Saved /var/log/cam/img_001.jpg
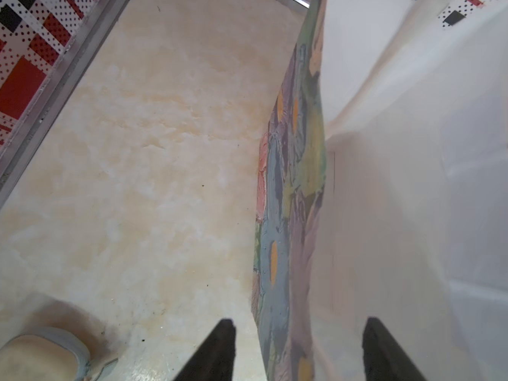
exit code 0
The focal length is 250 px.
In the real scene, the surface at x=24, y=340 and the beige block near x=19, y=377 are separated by 0.029 m, point to point.
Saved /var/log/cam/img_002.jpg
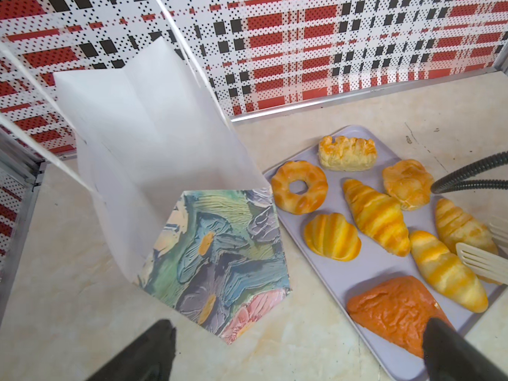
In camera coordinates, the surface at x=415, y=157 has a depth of 0.478 m.
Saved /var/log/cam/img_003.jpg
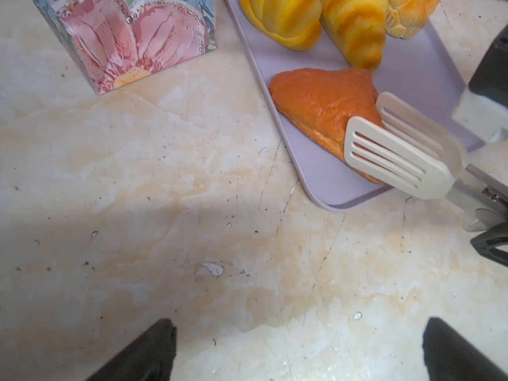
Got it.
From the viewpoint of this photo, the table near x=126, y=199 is 0.209 m away.
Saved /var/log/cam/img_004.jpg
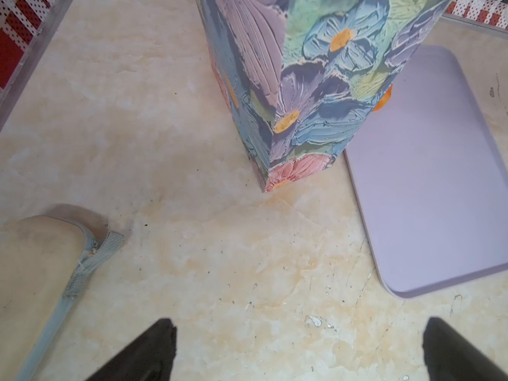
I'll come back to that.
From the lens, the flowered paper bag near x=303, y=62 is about 0.159 m away.
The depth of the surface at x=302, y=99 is 0.196 m.
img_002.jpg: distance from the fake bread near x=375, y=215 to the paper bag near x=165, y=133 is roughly 0.314 m
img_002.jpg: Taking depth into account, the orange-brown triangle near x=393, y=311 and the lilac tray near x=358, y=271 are 0.082 m apart.
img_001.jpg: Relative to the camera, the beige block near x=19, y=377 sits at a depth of 0.277 m.
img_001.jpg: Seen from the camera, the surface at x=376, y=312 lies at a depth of 0.159 m.
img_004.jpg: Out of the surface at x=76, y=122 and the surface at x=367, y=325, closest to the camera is the surface at x=367, y=325.
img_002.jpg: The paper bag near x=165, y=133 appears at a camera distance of 0.319 m.
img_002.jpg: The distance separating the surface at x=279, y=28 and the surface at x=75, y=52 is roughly 0.356 m.
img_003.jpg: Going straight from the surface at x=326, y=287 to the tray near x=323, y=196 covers 0.075 m.
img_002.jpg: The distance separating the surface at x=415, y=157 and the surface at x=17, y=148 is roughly 0.788 m.
